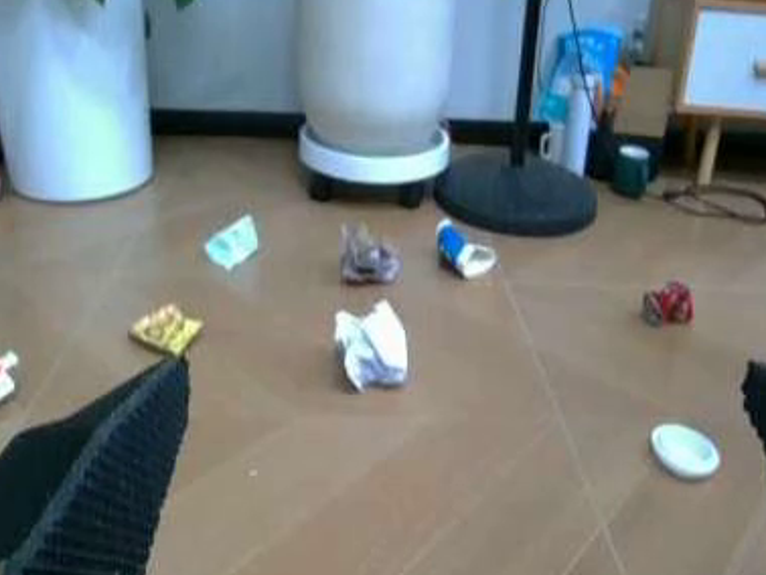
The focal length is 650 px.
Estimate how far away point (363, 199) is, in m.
1.67
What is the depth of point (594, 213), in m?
1.65
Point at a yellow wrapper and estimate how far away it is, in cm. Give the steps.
Location: (167, 331)
Edge pixels: (153, 349), (179, 308)
Size in pixels = √((179 - 153)² + (349 - 308)²) = 49 px
True size ≈ 8.5 cm
Depth = focal length · true size / size in pixels = 650 · 8.5 / 49 = 112.8 cm
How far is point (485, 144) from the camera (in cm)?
209.6
